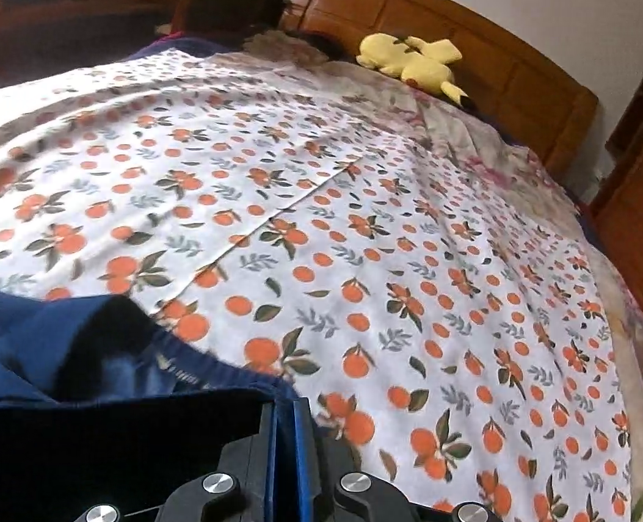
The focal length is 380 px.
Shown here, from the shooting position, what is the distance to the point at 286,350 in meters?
0.27

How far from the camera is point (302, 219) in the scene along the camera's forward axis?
42.1cm

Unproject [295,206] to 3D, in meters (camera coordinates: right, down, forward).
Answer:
(-0.030, -0.065, 0.439)

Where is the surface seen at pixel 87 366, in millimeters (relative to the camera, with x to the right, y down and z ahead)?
(-137, 59, 183)

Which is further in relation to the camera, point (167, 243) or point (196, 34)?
point (196, 34)

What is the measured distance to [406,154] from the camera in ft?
2.43

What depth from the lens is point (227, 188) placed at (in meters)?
0.42

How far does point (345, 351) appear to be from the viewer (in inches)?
11.52

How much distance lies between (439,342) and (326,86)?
1.00m

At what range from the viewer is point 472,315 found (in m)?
0.40

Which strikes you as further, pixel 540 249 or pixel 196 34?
pixel 196 34

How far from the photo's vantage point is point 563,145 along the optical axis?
4.679 ft

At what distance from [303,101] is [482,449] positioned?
30.79 inches

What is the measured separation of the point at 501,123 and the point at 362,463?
1.65 m

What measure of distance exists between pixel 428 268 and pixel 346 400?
22.9cm

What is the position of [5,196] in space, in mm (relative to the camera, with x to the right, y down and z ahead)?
(-316, -81, 279)

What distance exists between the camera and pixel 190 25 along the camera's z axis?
3.327 feet

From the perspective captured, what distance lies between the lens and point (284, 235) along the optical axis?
1.256 ft

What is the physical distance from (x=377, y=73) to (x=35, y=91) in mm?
1178

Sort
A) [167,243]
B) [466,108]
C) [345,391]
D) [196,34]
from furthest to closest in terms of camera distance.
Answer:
[466,108], [196,34], [167,243], [345,391]

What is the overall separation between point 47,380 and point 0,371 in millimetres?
33

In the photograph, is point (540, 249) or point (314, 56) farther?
point (314, 56)

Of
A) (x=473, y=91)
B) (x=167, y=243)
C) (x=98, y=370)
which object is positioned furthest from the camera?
(x=473, y=91)
